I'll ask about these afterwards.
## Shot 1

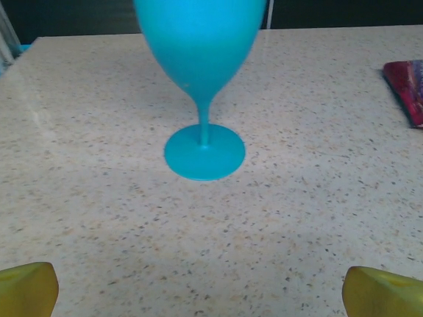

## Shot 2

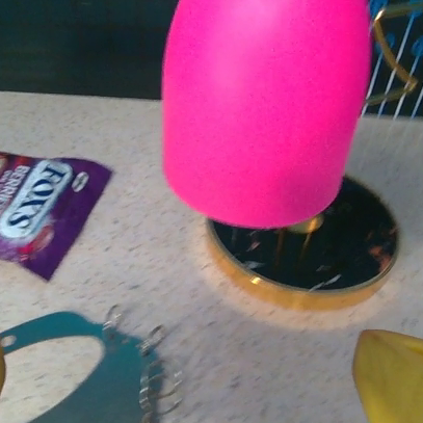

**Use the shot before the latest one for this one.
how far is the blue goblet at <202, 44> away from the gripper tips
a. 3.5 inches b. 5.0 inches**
b

